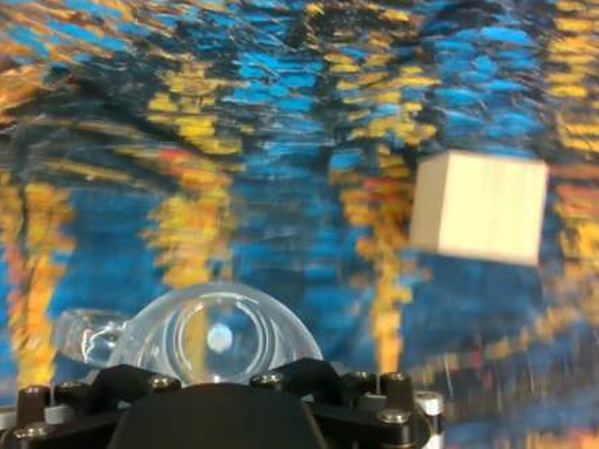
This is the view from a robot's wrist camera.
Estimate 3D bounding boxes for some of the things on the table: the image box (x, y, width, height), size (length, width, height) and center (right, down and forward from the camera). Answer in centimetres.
wooden block: [409, 151, 139, 114], [6.5, 6.2, 5.7], [10.9, -1.1, 41.9] cm

